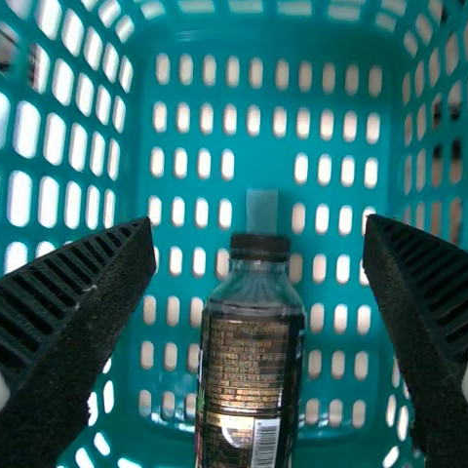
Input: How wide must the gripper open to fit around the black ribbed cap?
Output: About 1.6 centimetres, judging by the image.
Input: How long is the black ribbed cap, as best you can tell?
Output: Best guess, 3.9 centimetres.
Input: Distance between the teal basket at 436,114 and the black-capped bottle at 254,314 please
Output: It comes to 16.7 centimetres.
